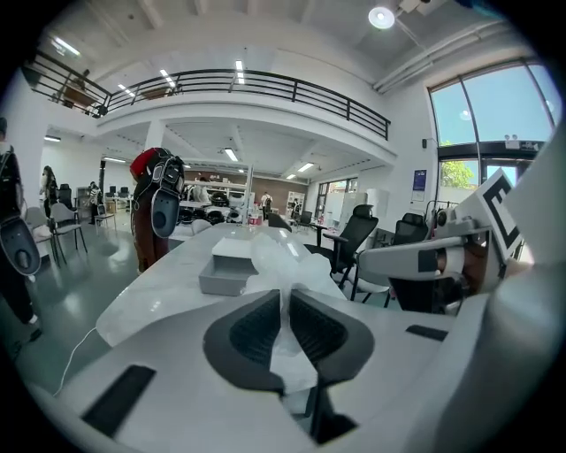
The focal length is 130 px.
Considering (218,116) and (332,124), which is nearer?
(218,116)

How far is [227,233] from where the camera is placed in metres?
0.878

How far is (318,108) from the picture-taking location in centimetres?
223.1

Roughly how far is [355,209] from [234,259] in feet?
5.175

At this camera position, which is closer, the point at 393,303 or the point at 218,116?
the point at 393,303

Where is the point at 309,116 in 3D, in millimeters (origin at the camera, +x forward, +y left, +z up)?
(2048, -485, 2056)

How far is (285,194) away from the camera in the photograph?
5497 millimetres

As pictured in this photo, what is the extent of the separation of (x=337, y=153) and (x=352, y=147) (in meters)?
1.062

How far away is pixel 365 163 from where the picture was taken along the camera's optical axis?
3.423m

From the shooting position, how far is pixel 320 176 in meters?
5.276

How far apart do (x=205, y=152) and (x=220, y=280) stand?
5.348 m

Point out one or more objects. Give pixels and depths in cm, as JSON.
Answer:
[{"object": "box", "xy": [227, 267], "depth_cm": 42.7}]

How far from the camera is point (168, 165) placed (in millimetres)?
990

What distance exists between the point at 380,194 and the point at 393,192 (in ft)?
1.057

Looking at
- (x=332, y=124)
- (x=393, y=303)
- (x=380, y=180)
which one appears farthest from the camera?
(x=380, y=180)

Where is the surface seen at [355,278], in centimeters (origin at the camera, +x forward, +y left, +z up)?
(94.5, -57.2, -41.3)

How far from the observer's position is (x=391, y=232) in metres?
2.593

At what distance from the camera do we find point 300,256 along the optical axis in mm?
672
